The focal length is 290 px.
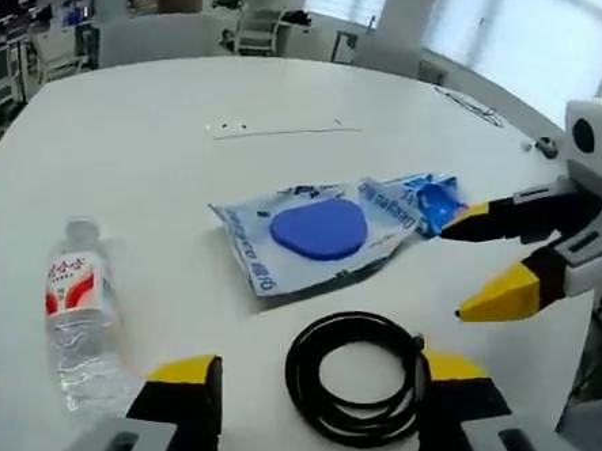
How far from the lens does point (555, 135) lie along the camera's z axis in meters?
1.467

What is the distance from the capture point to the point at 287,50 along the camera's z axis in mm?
2874

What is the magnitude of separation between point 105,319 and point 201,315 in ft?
0.261

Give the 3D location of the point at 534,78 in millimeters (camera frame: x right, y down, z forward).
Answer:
(1835, -1208, 1478)

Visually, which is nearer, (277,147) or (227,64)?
(277,147)

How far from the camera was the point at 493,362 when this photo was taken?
0.214m

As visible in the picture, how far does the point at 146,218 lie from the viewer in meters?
0.266

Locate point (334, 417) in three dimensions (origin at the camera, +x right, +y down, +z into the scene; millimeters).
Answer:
(21, 132, 164)

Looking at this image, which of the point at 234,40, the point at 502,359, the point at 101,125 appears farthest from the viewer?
the point at 234,40

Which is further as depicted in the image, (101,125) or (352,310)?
(101,125)

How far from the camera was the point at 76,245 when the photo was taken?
175 mm

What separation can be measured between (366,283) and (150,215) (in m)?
0.230

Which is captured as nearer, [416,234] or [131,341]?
[131,341]

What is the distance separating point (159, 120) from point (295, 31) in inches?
121.50

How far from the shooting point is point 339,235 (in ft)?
0.943

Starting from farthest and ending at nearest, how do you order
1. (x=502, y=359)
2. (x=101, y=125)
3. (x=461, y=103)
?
(x=461, y=103) → (x=101, y=125) → (x=502, y=359)

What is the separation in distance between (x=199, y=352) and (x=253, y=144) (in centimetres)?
30.9

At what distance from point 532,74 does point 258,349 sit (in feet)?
8.626

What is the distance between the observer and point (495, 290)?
0.124m

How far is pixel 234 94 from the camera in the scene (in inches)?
22.00

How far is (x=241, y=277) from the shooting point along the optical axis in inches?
9.50

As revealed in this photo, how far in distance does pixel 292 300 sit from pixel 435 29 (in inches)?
118.99

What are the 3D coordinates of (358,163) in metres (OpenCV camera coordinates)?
(0.088, -0.096, 0.430)
